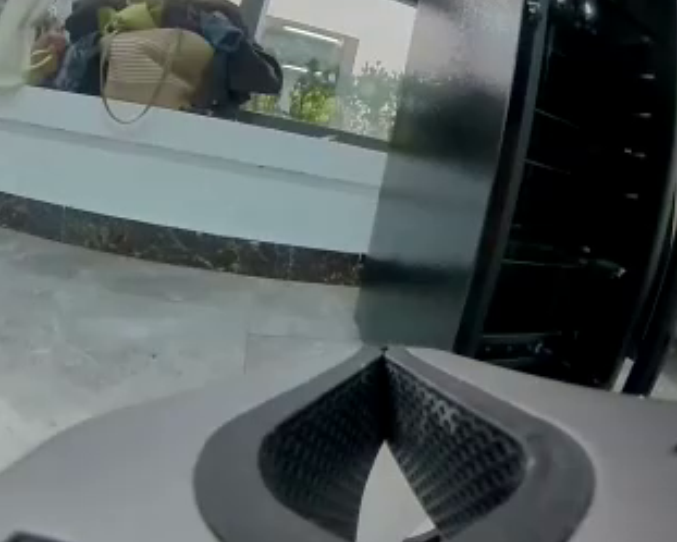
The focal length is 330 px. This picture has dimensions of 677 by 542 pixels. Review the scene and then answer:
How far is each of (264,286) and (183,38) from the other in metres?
0.66

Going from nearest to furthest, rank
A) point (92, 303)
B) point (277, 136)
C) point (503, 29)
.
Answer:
point (503, 29) < point (92, 303) < point (277, 136)

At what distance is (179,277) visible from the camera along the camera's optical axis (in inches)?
30.89

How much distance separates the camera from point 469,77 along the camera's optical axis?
321mm

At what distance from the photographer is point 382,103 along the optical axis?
41.64 inches

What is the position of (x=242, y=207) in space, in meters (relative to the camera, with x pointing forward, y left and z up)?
(0.816, 0.245, 0.154)

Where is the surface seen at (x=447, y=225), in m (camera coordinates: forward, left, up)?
(0.365, -0.126, 0.051)

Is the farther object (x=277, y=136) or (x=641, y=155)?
(x=277, y=136)

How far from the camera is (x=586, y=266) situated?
0.49m

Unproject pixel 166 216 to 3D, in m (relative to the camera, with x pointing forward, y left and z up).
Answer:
(0.796, 0.440, 0.123)

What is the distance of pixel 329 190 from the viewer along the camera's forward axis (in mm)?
832

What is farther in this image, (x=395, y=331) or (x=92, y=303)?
(x=92, y=303)

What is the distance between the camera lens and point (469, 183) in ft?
1.06

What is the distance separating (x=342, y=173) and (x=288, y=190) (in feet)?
0.48

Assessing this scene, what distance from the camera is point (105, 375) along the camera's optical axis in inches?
17.30

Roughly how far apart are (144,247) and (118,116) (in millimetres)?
335

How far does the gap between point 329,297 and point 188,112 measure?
0.60m

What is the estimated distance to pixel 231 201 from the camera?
0.81 meters

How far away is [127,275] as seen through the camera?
0.73 meters

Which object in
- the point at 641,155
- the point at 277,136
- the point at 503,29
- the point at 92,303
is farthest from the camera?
the point at 277,136

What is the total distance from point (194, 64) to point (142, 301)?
0.57 meters

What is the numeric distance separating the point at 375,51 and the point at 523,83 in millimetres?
955

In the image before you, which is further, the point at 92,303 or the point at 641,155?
the point at 92,303
